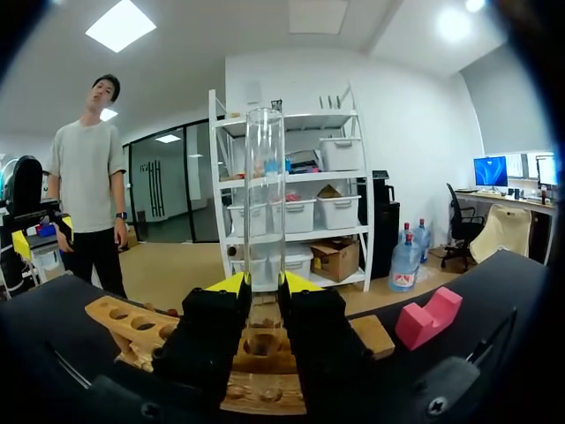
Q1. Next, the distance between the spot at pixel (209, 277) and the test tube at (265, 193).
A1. ~2.09 meters

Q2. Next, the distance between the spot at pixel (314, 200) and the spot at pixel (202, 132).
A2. ~2.77 meters

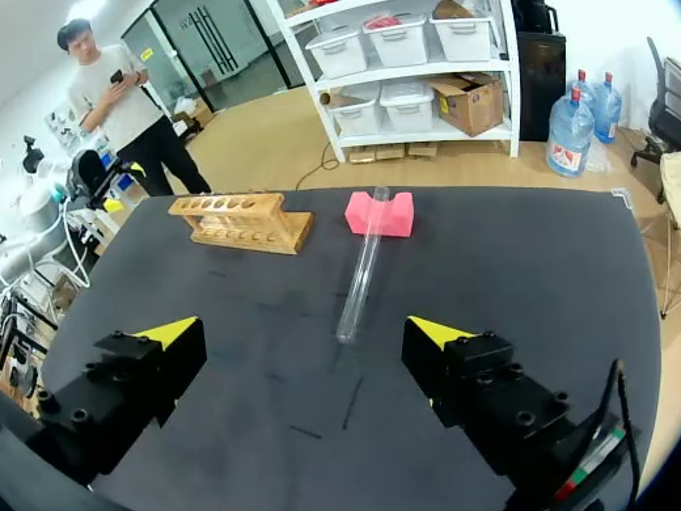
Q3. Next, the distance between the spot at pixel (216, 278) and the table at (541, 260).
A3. ~0.45 meters

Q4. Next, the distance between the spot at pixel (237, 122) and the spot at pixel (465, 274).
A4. ~3.51 meters

